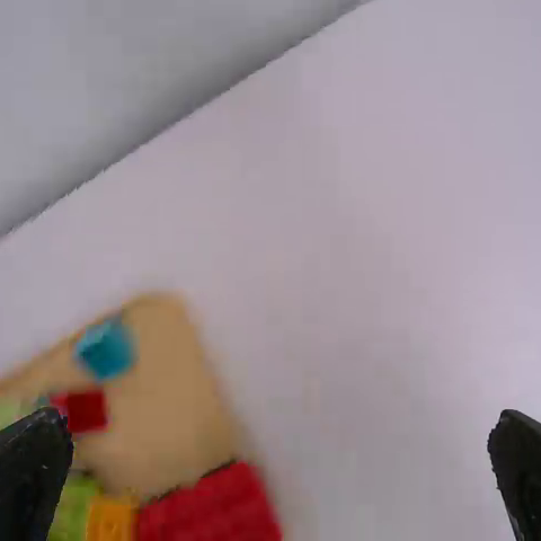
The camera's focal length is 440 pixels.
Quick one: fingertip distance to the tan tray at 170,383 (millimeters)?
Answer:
248 millimetres
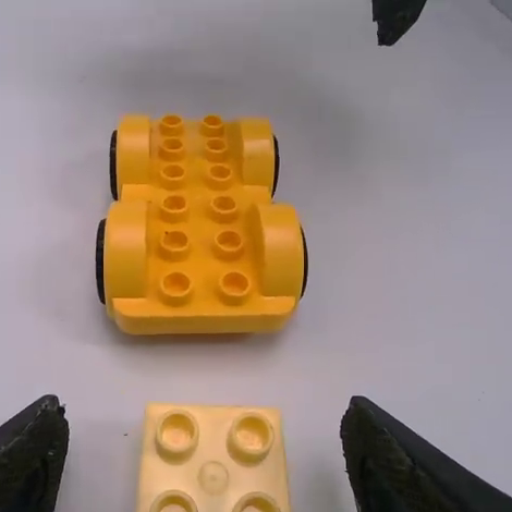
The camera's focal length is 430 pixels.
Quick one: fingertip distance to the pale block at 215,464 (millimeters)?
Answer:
10 millimetres
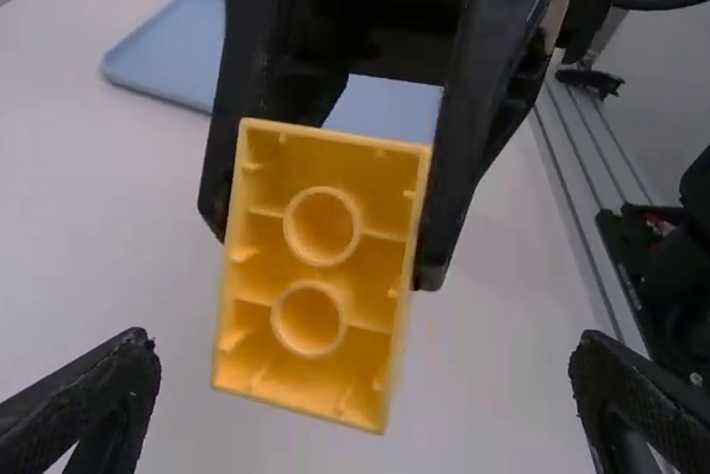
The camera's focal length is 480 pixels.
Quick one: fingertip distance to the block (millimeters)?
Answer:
24 millimetres
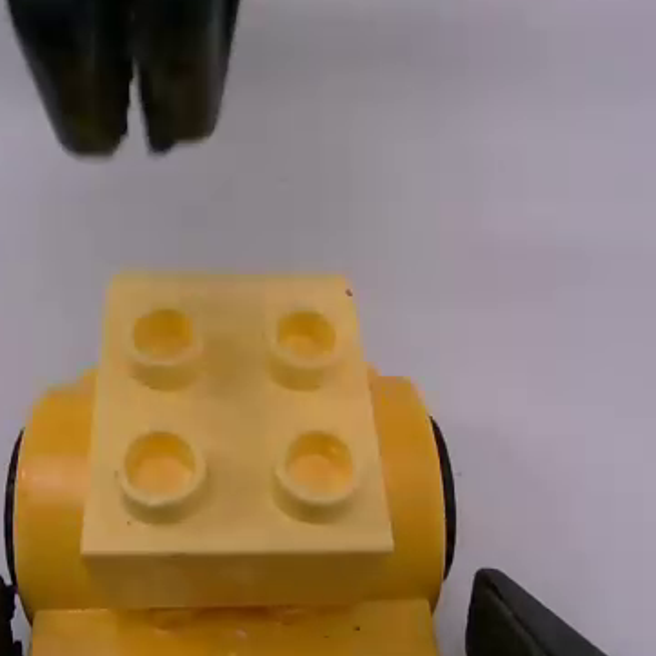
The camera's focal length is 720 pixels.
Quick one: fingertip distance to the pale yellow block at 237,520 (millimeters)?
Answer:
25 millimetres
